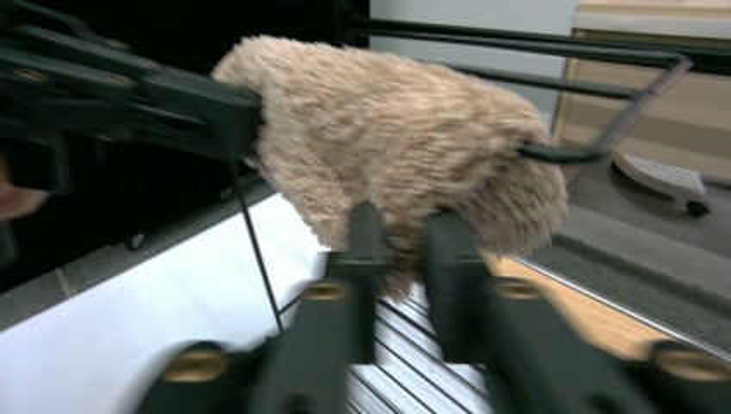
Q1. Estimate the distance from the camera to the point at <435, 30>. Answer in cm.
A1. 107.0 cm

Q2. I want to know how far the point at <435, 30> is from the point at <571, 133>. Answer in cm.
A2. 59.9 cm

Q3. Could you tell me how far apart the point at <454, 382> and the point at <400, 31> really are in cm?
A3. 108.4 cm

Q4. Is the point at <454, 382> more in the foreground than the point at <400, 31>? (yes/no)
A4. Yes

Q5. Is the gap between the camera and the point at <687, 195> smaller than 70 cm? (yes/no)
A5. No

